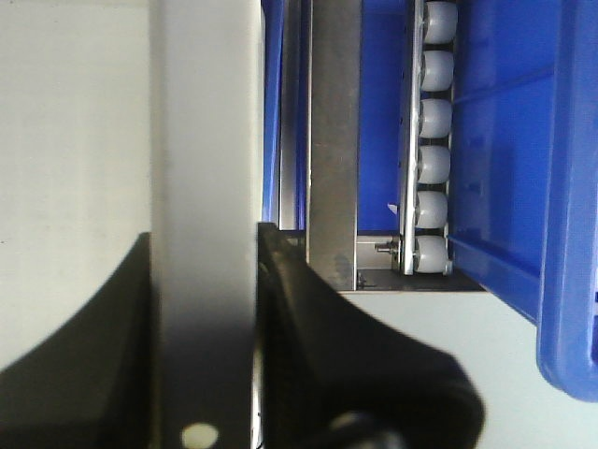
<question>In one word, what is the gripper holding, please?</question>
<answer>Nothing</answer>
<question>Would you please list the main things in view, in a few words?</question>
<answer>Blue container, metal rails, white rollers, pale surface, gripper</answer>
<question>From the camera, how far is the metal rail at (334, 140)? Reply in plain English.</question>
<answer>30.3 cm or so.</answer>
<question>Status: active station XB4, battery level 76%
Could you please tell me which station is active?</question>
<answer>Station XB4</answer>
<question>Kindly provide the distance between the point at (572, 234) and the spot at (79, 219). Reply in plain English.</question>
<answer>About 26.6 cm.</answer>
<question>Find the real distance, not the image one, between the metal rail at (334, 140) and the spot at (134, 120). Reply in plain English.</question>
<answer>Just about 12.8 cm.</answer>
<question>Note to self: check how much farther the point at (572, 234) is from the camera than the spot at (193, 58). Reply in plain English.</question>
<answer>Approximately 9.5 cm.</answer>
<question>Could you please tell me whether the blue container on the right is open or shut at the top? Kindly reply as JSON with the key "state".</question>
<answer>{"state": "open"}</answer>
